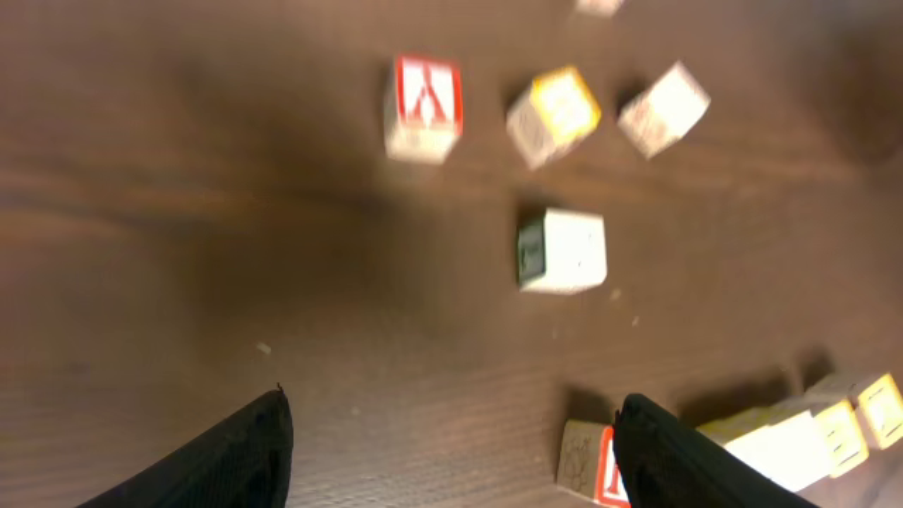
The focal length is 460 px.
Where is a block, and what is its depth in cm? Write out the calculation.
Location: (425, 100)
Endpoints: (423, 58), (423, 162)
Span in the image = 162 − 58 = 104 px
True span ≈ 4.7 cm
Depth = focal length × true span ÷ span in the image = 460 × 4.7 ÷ 104 = 20.8 cm
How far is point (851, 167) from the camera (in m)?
0.348
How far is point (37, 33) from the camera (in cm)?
17.8
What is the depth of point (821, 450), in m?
0.229
